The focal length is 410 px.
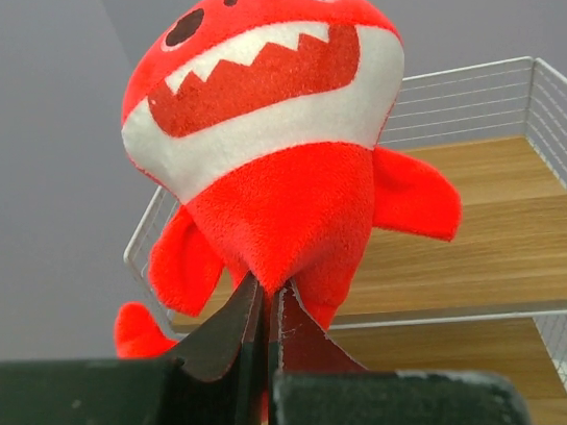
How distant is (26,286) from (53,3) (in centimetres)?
33.9

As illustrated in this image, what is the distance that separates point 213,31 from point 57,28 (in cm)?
47.4

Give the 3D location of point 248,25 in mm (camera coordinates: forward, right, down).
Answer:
(123, -11, -57)

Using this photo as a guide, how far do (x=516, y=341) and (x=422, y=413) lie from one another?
1.388 feet

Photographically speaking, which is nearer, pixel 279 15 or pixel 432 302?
pixel 279 15

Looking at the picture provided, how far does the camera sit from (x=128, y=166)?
604 millimetres

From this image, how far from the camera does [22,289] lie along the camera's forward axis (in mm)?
486

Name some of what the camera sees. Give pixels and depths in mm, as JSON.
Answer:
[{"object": "red shark", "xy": [277, 147], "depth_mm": 126}]

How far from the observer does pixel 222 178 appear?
131mm

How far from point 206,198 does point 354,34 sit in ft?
0.229

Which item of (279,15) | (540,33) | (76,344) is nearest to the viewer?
(279,15)

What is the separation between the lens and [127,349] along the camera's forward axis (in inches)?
5.81

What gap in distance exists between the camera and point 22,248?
0.481 meters

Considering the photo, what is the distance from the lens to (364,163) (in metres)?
0.138

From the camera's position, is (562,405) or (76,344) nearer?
(562,405)

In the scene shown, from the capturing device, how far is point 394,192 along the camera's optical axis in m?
0.165

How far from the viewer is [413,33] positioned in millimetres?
470

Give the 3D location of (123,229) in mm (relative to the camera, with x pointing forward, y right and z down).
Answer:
(609, -237, 26)
